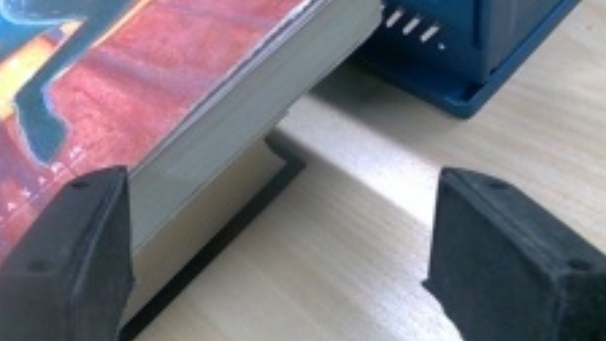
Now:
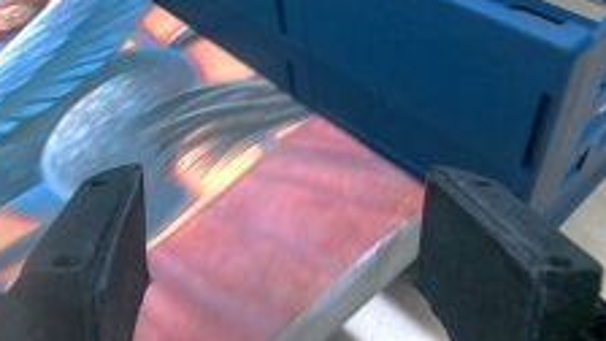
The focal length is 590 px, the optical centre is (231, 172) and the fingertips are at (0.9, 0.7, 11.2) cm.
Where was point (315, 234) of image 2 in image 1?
[252, 3]
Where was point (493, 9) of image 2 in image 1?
out of view
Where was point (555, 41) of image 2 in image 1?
out of view
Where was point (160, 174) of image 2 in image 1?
out of view
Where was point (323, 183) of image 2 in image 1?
out of view
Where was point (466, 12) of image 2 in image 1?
out of view
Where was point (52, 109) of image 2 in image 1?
out of view
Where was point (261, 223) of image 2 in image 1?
[200, 5]
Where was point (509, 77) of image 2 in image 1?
out of view
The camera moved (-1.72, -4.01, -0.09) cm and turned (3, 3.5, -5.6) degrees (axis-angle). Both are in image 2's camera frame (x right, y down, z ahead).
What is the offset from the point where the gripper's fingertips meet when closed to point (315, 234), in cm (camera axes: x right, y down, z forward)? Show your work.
Match in image 1: (252, 3)
Lens distortion: small
Corrected for the turn = (252, 3) rotated by (-3, -3.5, 5.6) degrees = (231, 37)
Parallax in y = 37 - 234 = -197 px
Pixels from centre = 37 - 172 = -135 px
Depth = (focal length * move down - pixels from centre * move ahead) / parallax = (590 * (-4.01) - (-135) * (-0.09)) / (-197) = (-2365.9 - 12.15) / (-197) = -2378.05 / (-197) = 12.1 cm
Right of the camera = (x - centre x) * depth / focal length = (315 - 231) * 12.1 / 590 = 1.7 cm
Down from the camera = (y - centre y) * depth / focal length = (234 - 172) * 12.1 / 590 = 1.3 cm
Offset = (right, down, depth) - fingertips = (1.7, 1.3, 12.1) - (0.9, 0.7, 11.2) = (0.8, 0.6, 0.9) cm
Would the fingertips close on that exact spot? maybe
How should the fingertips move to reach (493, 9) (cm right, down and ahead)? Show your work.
Match in image 1: out of view, so can't triangulate
Depth ~ 11.9 cm
Right of the camera = (x - centre x) * depth / focal length = (493 - 231) * 11.9 / 590 = 5.3 cm
Down from the camera = (y - centre y) * depth / focal length = (9 - 172) * 11.9 / 590 = -3.3 cm
Offset = (right, down, depth) - fingertips = (5.3, -3.3, 11.9) - (0.9, 0.7, 11.2) = (4.4, -4.0, 0.7) cm
Would the fingertips close on that exact spot? no
